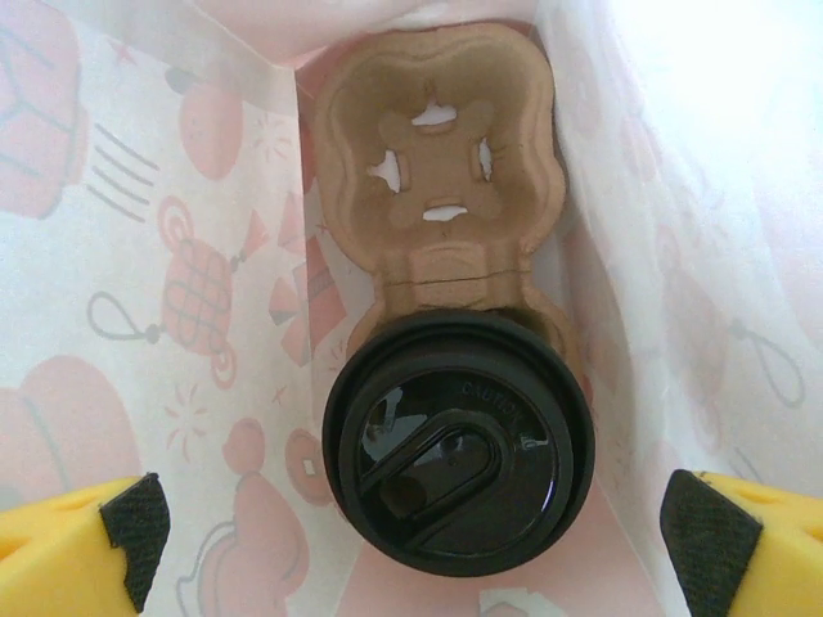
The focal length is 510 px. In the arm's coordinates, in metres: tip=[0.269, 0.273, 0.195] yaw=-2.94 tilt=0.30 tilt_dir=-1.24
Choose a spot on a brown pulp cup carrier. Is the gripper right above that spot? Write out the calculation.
Brown pulp cup carrier: pixel (437, 275)
Where the gripper would land: (420, 392)
Offset right in the image ~ 0.006 m
Offset up in the image ~ 0.029 m
Image right, in the arm's axes = (cos(yaw), sin(yaw)) = (cos(-2.94), sin(-2.94)) = (-0.980, -0.200)
Image up, in the arm's axes = (-sin(yaw), cos(yaw)) = (0.200, -0.980)
Move = offset right * image right + offset up * image up = 0.006 * (-0.980, -0.200) + 0.029 * (0.200, -0.980) = (0.000, -0.030) m
New position = tip + move = (0.269, 0.273) + (0.000, -0.030) = (0.269, 0.243) m
Distance to move = sqrt(0.000**2 + (-0.030)**2) = 0.030 m
Lined up (within 0.02 m)? 0.030 >= 0.02, so no
